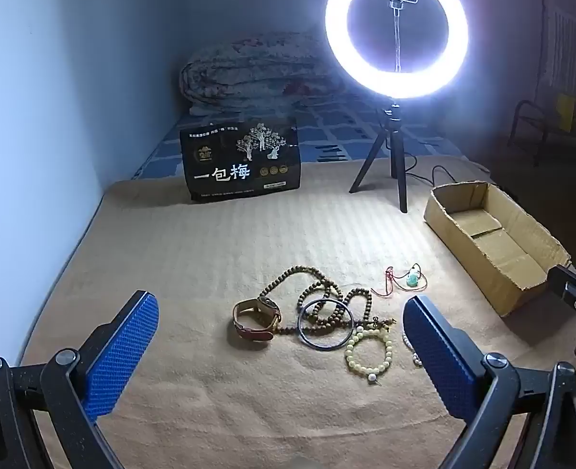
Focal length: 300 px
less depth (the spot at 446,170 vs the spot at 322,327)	the spot at 322,327
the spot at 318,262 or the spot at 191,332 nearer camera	the spot at 191,332
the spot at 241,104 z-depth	45.6 in
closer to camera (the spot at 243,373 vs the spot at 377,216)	the spot at 243,373
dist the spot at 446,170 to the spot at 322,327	22.1 in
